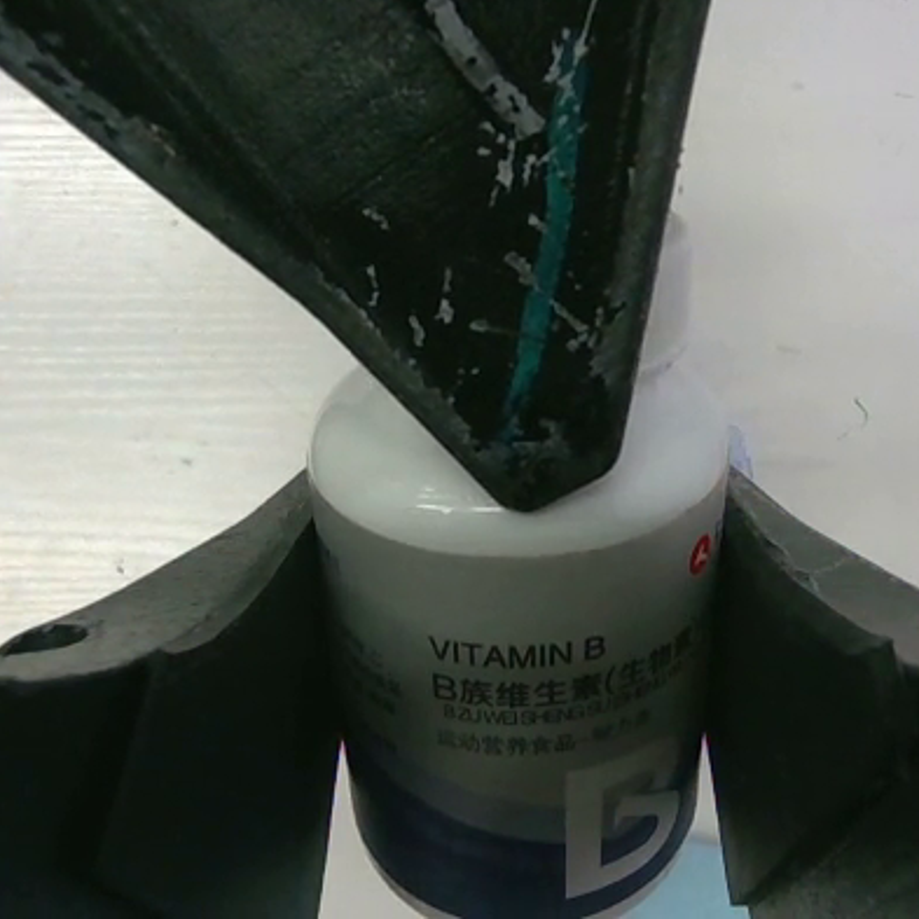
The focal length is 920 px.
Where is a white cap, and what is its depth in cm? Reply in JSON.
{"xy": [665, 340], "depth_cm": 9.3}
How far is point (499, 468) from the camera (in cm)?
8.5
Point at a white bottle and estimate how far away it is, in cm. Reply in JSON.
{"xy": [520, 651], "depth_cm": 9.3}
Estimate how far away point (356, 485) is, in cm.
9.4
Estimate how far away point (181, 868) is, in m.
0.07
